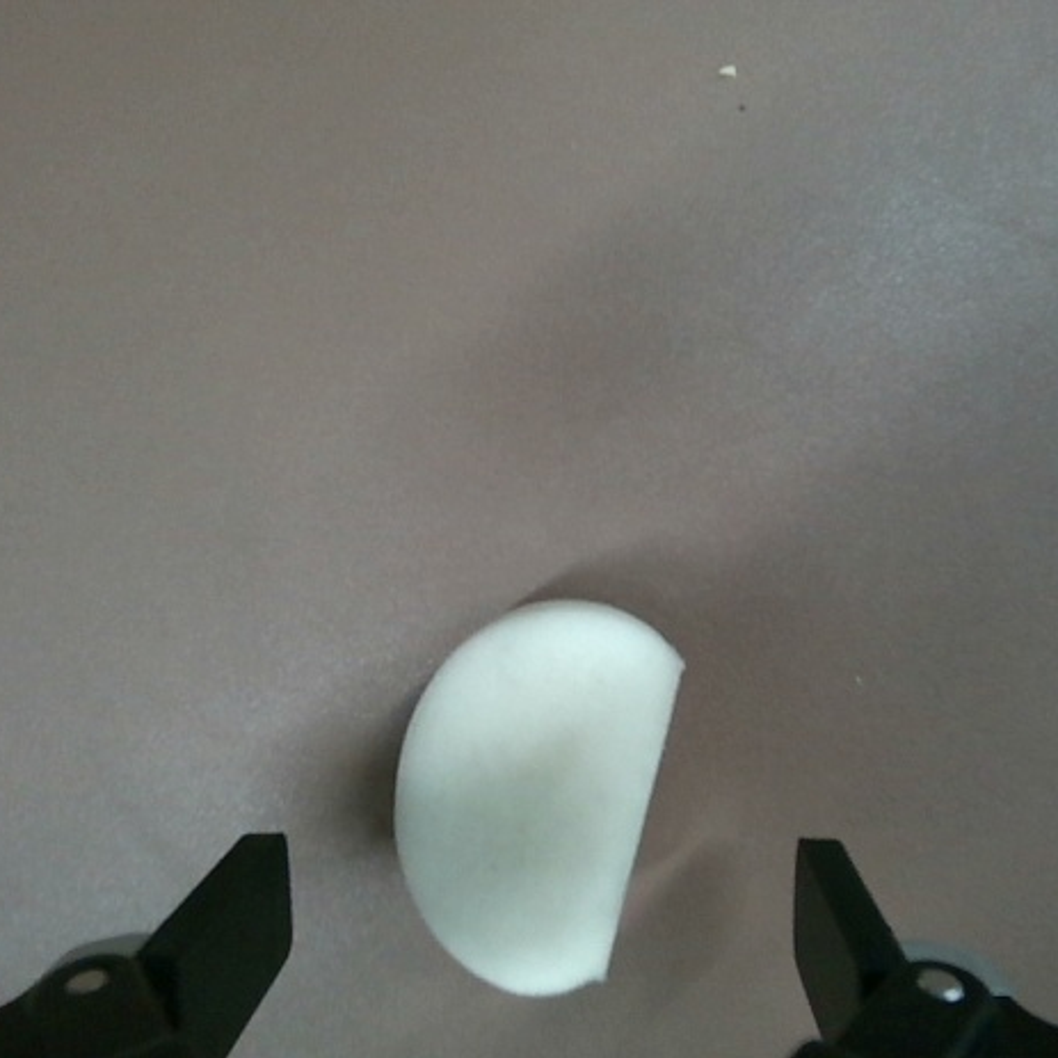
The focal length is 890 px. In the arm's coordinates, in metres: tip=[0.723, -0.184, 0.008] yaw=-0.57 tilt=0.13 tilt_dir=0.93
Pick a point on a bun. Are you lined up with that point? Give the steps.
Bun: at (533, 791)
Going straight down, the gripper lands at: (541, 893)
Error right in the picture ≈ 0.001 m
Error up in the picture ≈ 0.023 m
Picture right, in the arm's axes = (cos(yaw), sin(yaw)) = (cos(-0.57), sin(-0.57)) = (0.842, -0.540)
Picture up, in the arm's axes = (-sin(yaw), cos(yaw)) = (0.540, 0.842)
Move = error right × picture right + error up × picture up = 0.001 × (0.842, -0.540) + 0.023 × (0.540, 0.842) = (0.013, 0.019) m
Target = tip + move = (0.723, -0.184) + (0.013, 0.019) = (0.736, -0.165) m
Distance to move = √(0.013² + 0.019²) = 0.023 m
Lined up (within 0.02 m)? 0.023 ≥ 0.02, so no
